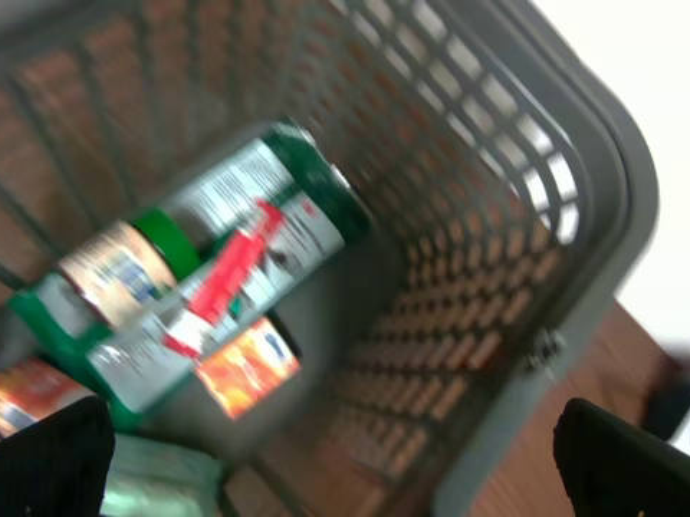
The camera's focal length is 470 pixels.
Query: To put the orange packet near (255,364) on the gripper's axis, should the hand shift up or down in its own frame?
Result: Move the gripper down.
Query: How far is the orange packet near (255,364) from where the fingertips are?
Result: 0.310 metres from the fingertips.
